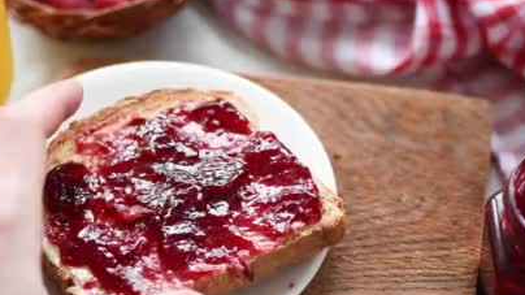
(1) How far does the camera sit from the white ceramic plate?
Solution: That's 646 millimetres.
